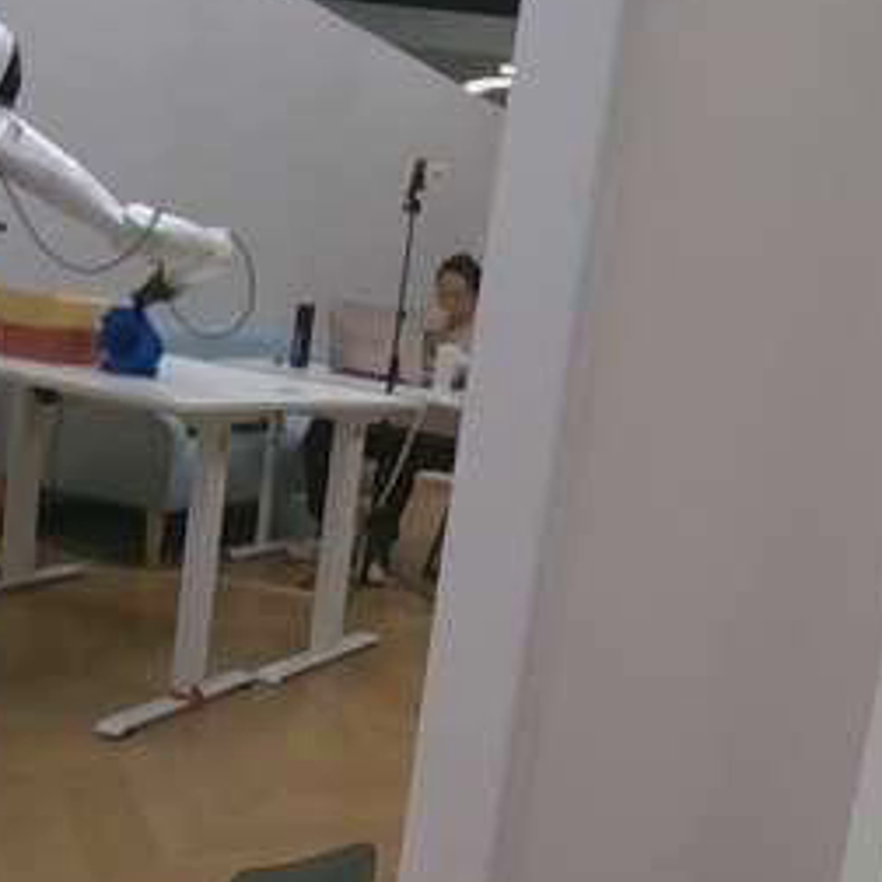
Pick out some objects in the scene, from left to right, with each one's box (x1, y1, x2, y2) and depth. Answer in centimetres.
1. blue object: [98, 304, 164, 378], 307.0 cm
2. laptop: [329, 301, 427, 385], 455.5 cm

